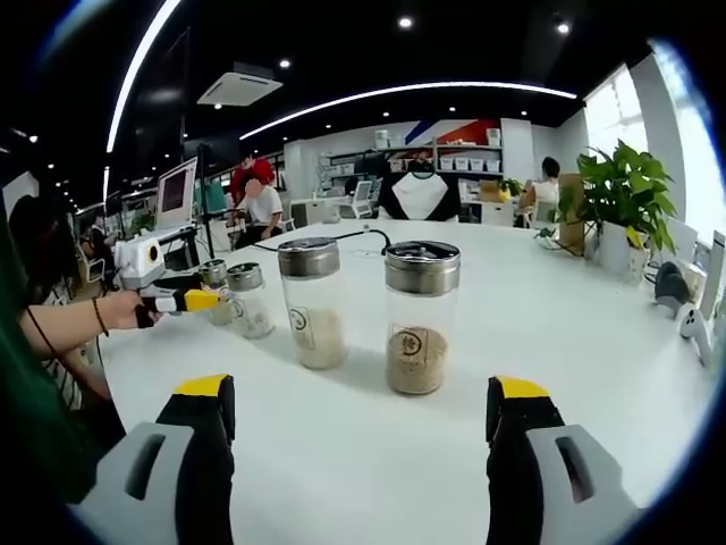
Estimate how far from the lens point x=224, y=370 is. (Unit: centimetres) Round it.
Approximately 21 centimetres.
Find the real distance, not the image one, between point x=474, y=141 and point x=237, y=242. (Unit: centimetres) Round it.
Just about 478 centimetres.
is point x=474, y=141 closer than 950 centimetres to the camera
yes
